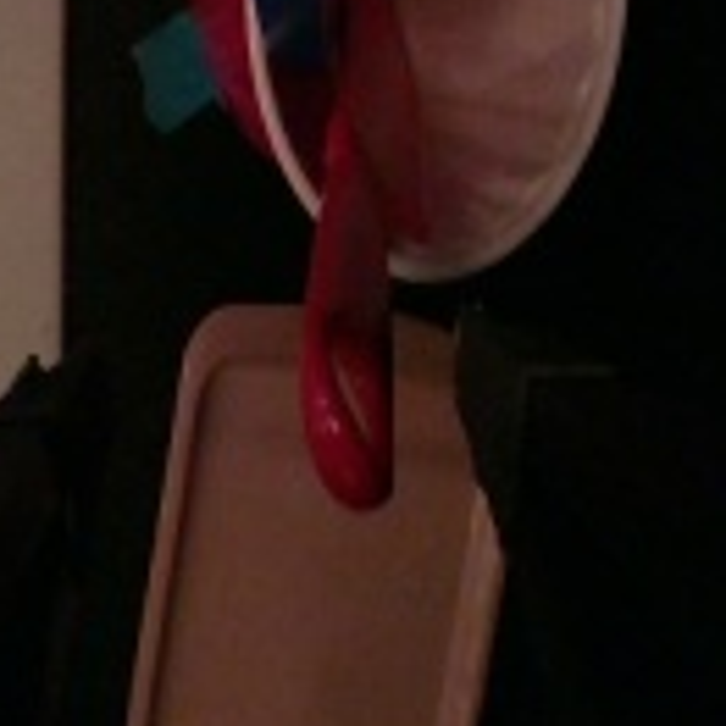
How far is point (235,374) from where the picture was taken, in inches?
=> Close to 12.0 inches.
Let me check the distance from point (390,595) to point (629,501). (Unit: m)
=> Best guess: 0.272 meters.
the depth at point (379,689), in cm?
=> About 36.9 centimeters from the camera.
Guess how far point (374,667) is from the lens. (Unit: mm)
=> The camera is 365 millimeters from point (374,667).
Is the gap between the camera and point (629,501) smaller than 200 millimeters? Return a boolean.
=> true
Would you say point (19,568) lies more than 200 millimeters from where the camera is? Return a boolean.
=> false
